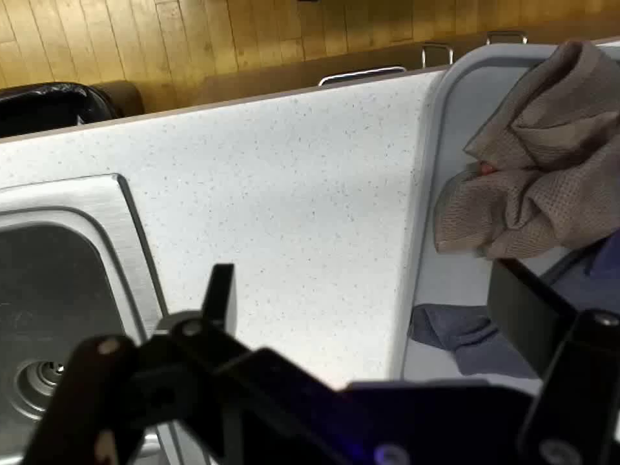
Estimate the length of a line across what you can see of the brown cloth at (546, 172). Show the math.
Physical size ≈ 15.4 cm
Endpoints: (485, 123), (616, 229)
Size in the image = sqrt((616 - 485)^2 + (229 - 123)^2) = 169 px
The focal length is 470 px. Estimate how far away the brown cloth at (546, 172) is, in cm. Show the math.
Depth = focal length * physical size / size in the image = 470 * 15.4 / 169 = 42.8 cm
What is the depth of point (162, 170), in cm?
44.0
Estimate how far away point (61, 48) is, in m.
1.20
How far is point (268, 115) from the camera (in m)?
0.43
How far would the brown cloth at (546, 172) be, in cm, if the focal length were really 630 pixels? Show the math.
Depth = focal length * physical size / size in the image = 630 * 15.4 / 169 = 57.4 cm
